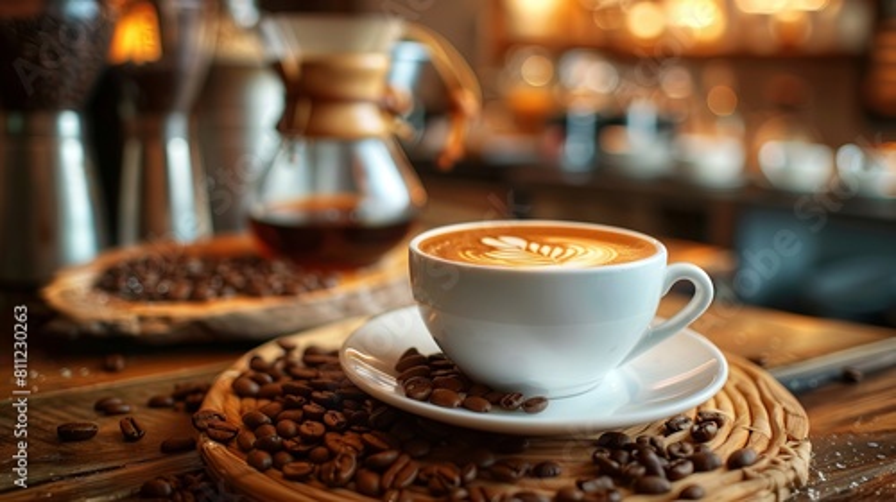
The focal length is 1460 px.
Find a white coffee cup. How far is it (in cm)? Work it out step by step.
Position in the image: (547, 300)
Edge pixels: (414, 296), (708, 303)
Apparent span = sqrt((708 - 414)^2 + (303 - 296)^2) = 294 px
True span: about 13.1 cm
Distance = focal length * true span / apparent span = 1460 * 13.1 / 294 = 65.1 cm
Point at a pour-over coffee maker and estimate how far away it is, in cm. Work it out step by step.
Position in the image: (344, 140)
Edge pixels: (321, 266), (368, 15)
Apparent span = sqrt((368 - 321)^2 + (266 - 15)^2) = 255 px
True span: about 16.8 cm
Distance = focal length * true span / apparent span = 1460 * 16.8 / 255 = 96.2 cm
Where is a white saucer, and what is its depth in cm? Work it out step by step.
Position in the image: (576, 415)
Edge pixels: (343, 364), (712, 393)
Apparent span = sqrt((712 - 343)^2 + (393 - 364)^2) = 370 px
True span: about 17.0 cm
Distance = focal length * true span / apparent span = 1460 * 17.0 / 370 = 67.1 cm
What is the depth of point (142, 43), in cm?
101.6
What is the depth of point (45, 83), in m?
0.934
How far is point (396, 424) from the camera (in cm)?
64.5
